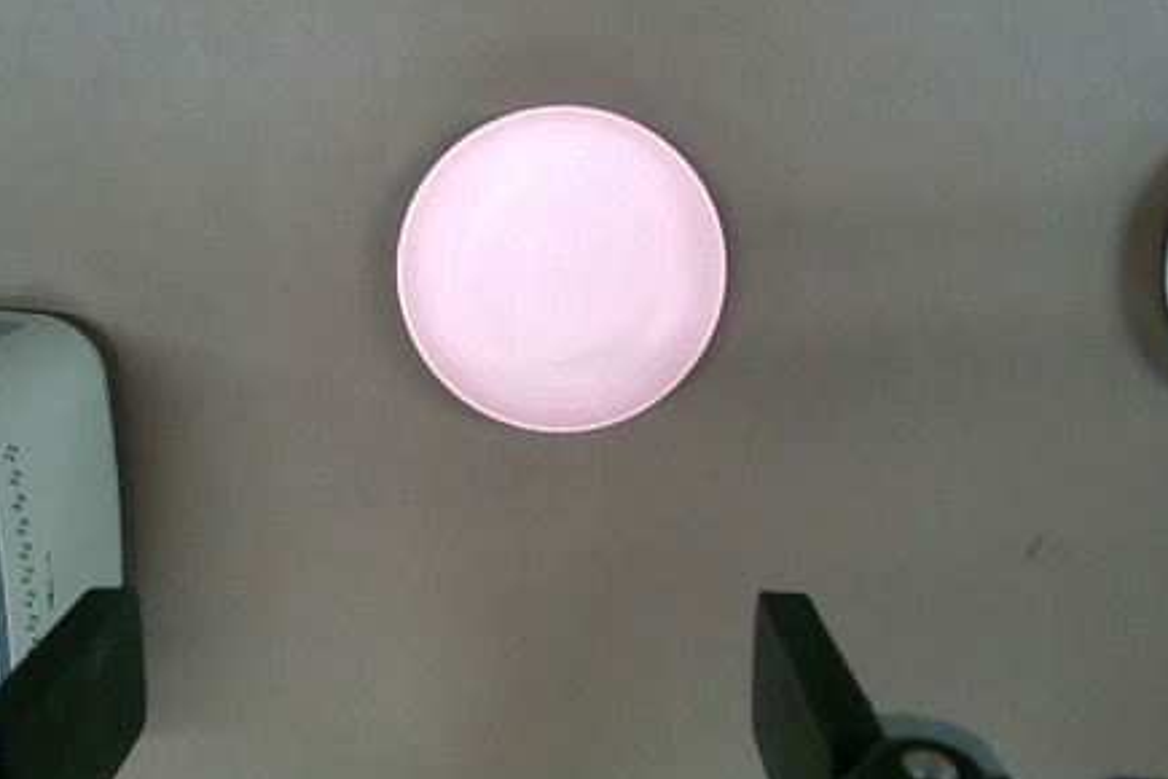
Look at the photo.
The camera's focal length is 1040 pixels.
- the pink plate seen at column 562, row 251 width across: 19.7 centimeters
